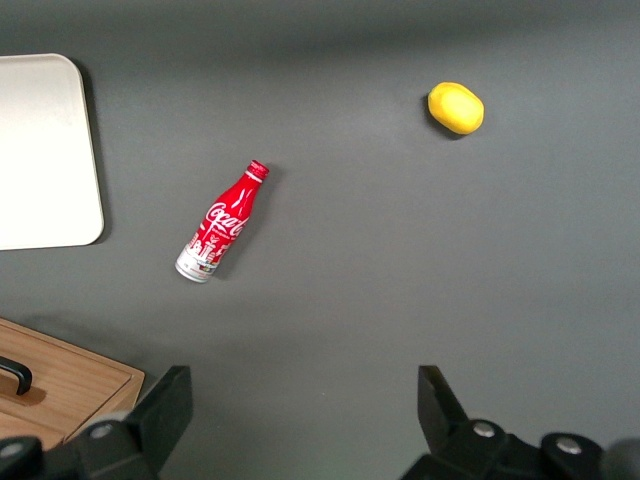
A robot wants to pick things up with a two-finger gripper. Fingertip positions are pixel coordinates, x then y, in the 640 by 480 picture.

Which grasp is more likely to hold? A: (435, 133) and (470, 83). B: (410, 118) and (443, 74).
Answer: A

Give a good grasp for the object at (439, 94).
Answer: [[437, 131], [470, 87]]

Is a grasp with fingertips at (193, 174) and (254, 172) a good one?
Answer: No

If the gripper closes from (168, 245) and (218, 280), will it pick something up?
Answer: No

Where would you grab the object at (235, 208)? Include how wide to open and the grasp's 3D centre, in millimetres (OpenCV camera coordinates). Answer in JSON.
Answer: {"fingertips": [[205, 207], [247, 235]], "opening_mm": 73, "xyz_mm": [-144, -28, 565]}

